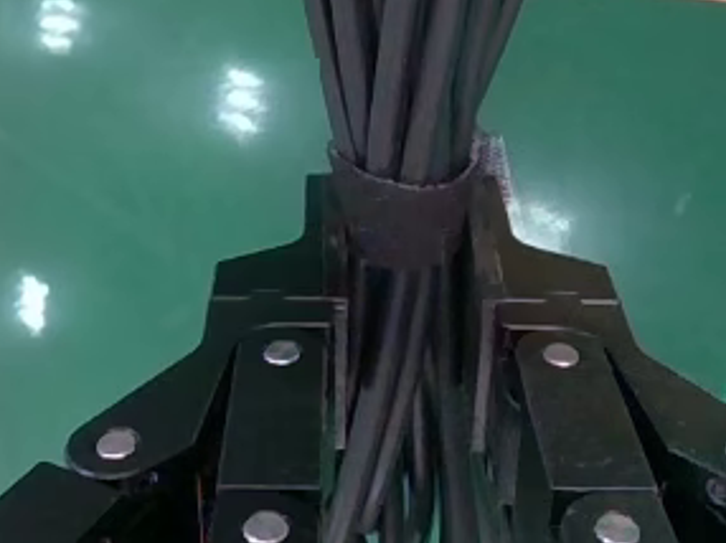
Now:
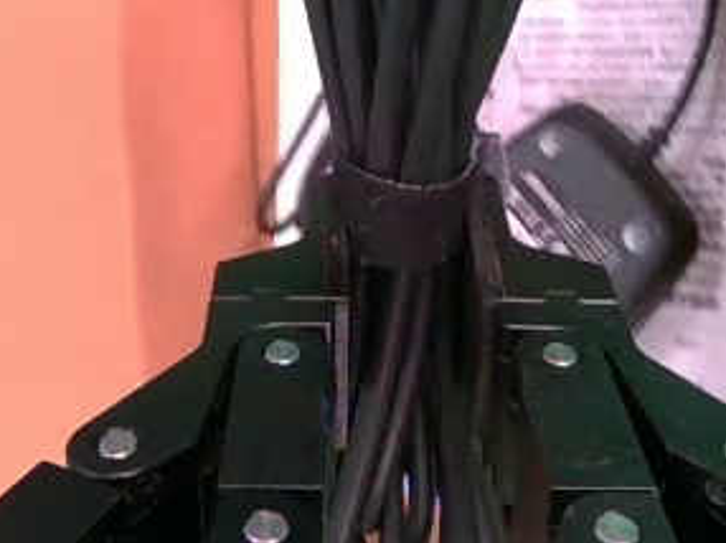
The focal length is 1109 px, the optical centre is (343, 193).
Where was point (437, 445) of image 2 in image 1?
moved
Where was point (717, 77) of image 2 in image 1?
out of view
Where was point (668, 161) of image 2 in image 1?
out of view
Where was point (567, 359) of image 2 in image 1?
on the gripper
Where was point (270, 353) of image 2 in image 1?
on the gripper
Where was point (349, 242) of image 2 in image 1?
on the gripper
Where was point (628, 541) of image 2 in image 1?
on the gripper
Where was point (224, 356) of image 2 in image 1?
on the gripper
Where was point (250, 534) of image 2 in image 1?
on the gripper
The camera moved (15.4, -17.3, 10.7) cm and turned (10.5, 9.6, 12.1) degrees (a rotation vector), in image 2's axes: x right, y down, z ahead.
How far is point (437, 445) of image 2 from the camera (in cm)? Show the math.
Same point in image 1: it moved, so can't triangulate
Depth by eye ≈ 15.5 cm
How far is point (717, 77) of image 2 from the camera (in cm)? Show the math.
Same point in image 1: out of view, so can't triangulate
Depth by eye ≈ 24.2 cm
